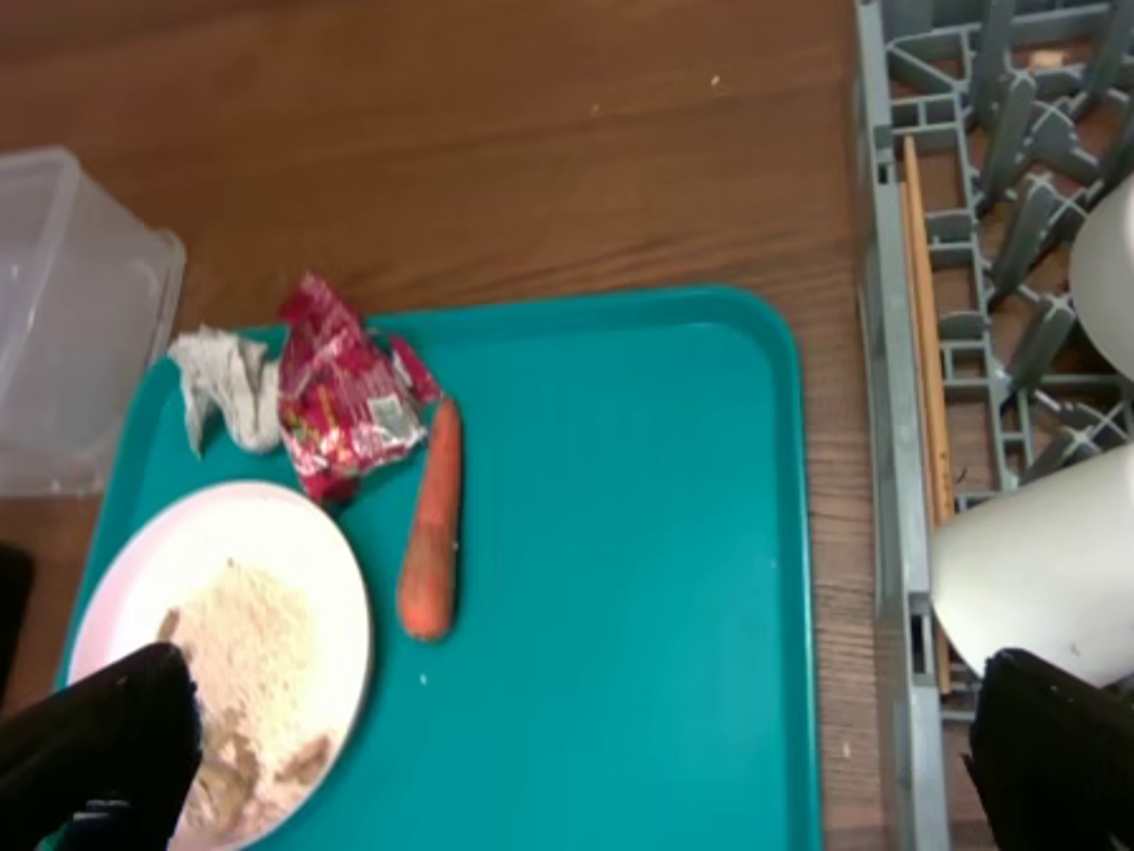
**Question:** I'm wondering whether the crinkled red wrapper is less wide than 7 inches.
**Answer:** yes

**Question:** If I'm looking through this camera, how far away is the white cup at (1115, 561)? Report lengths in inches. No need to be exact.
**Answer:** Measured from the camera, the white cup at (1115, 561) is 10 inches away.

